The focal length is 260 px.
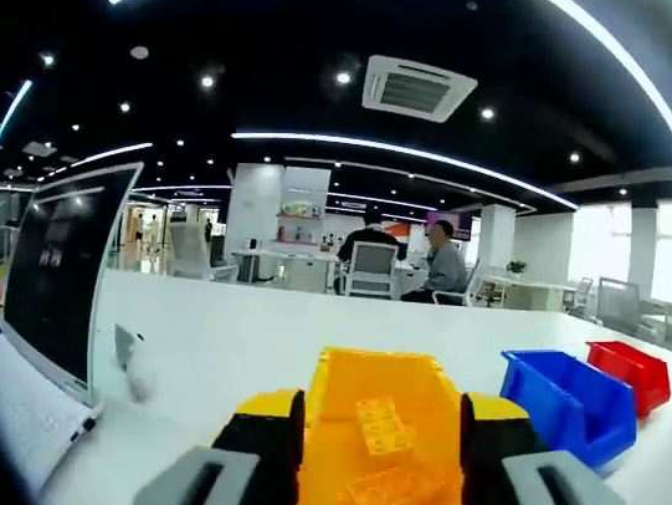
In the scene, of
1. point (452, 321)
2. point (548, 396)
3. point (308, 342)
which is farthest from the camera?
point (452, 321)

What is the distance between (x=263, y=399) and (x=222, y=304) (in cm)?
61.6

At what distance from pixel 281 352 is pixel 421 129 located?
11.991 ft

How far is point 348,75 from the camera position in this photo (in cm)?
229.6

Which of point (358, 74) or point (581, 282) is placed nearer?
point (358, 74)

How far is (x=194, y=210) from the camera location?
4.65 metres

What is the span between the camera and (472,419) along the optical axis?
0.07m

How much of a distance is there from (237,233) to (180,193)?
1.74 m

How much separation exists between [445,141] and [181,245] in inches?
142.55

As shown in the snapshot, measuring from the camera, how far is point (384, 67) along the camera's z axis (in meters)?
1.80

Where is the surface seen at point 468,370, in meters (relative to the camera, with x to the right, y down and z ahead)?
(0.216, 0.193, 0.361)

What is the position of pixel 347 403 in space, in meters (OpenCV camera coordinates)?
(0.007, 0.145, 0.225)

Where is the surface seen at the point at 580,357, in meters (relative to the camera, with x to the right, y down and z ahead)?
(0.549, 0.230, 0.363)

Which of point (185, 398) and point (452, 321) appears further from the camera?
point (452, 321)

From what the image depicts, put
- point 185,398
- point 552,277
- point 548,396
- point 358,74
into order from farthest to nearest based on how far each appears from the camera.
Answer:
point 552,277 > point 358,74 > point 185,398 > point 548,396

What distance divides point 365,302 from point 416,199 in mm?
4856

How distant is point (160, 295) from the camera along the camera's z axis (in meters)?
0.62

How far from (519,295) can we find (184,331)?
457.0cm

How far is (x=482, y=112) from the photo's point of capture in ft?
8.07

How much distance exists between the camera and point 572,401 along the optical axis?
120 millimetres

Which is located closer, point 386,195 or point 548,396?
point 548,396

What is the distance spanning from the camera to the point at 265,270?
420.3 centimetres

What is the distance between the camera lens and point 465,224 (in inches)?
119.21
